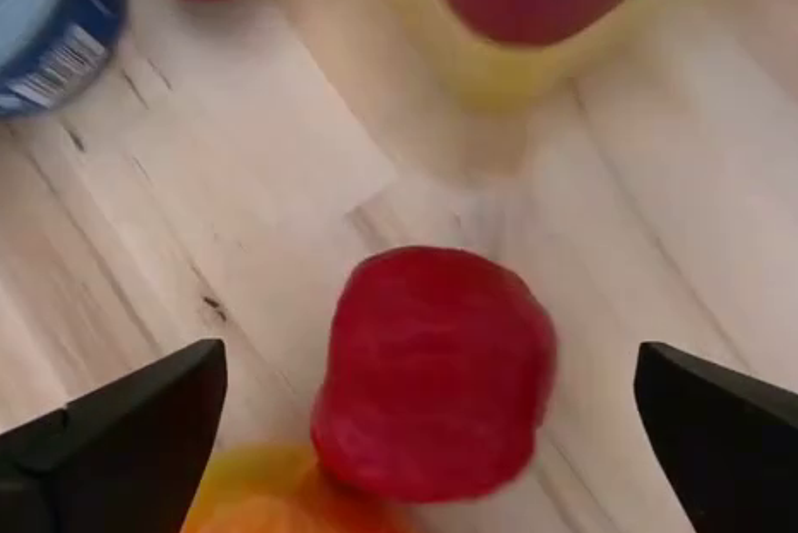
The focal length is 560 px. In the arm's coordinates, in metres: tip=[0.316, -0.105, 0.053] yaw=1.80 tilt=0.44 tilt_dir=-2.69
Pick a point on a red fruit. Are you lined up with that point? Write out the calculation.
Red fruit: at (430, 410)
Where the gripper would land: (433, 361)
Offset right in the image: about -0.001 m
Offset up in the image: about -0.011 m
Image right, in the arm's axes = (cos(yaw), sin(yaw)) = (cos(1.80), sin(1.80)) = (-0.227, 0.974)
Image up, in the arm's axes = (-sin(yaw), cos(yaw)) = (-0.974, -0.227)
Move = offset right * image right + offset up * image up = -0.001 * (-0.227, 0.974) + (-0.011) * (-0.974, -0.227) = (0.011, 0.002) m
Goal = tip + move = (0.316, -0.105) + (0.011, 0.002) = (0.327, -0.103) m
Length of the move = sqrt(0.011^2 + 0.002^2) = 0.011 m
Lined up (within 0.02 m)? 0.011 < 0.02, so yes
